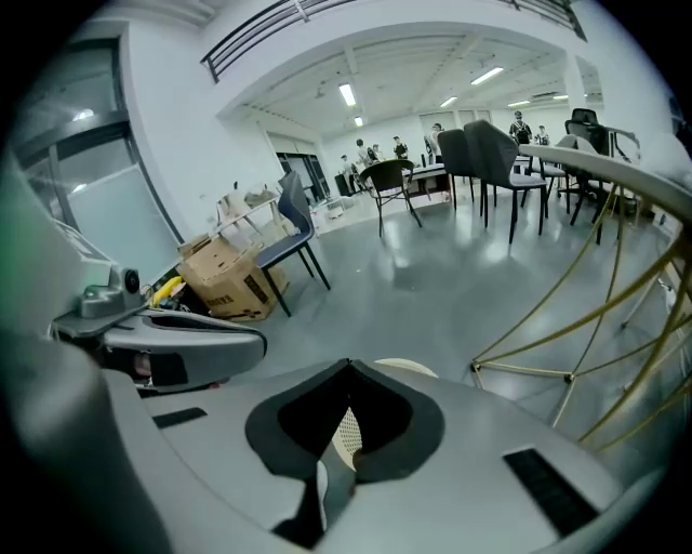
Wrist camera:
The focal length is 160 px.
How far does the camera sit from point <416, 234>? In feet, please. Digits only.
4.9
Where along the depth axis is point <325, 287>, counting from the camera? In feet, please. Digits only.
4.3
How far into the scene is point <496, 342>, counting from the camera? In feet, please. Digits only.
1.3
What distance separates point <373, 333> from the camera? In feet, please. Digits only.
2.7
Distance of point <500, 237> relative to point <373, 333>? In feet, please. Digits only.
4.1
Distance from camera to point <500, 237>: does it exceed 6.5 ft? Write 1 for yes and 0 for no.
0
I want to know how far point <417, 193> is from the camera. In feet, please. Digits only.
7.1
